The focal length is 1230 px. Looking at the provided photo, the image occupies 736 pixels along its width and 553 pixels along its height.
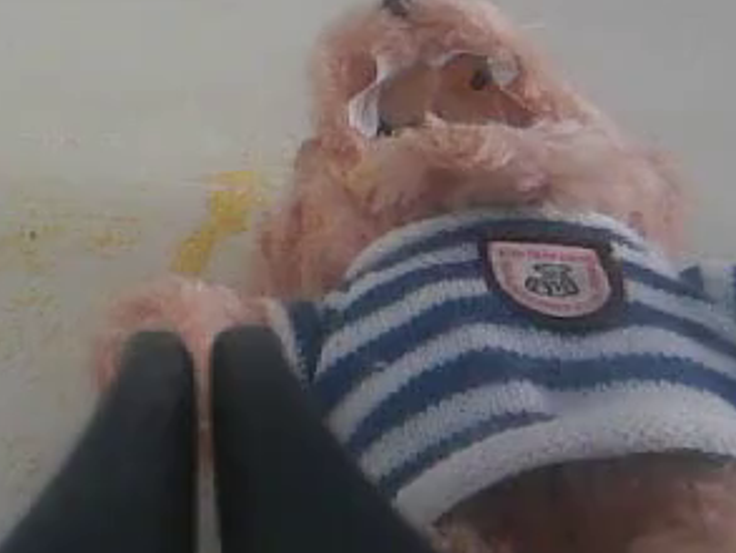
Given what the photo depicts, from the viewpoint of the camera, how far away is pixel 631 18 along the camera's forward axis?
0.611 m

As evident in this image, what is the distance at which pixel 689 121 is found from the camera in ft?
1.776

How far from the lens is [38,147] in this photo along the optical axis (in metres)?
0.477

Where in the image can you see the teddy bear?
(581, 375)

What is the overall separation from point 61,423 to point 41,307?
0.052 m

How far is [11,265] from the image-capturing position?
0.421m

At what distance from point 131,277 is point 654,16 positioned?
318 mm

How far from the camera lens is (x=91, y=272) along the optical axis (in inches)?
16.63

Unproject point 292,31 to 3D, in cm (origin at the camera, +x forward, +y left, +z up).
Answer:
(57.3, 3.4, 11.4)

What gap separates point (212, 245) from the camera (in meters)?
0.443

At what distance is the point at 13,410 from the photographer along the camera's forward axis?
37.0cm

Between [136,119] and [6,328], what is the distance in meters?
0.134

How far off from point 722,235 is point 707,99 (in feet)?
0.329

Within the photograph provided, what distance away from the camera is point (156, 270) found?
428mm

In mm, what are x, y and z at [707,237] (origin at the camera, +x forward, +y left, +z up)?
(478, -122, 16)
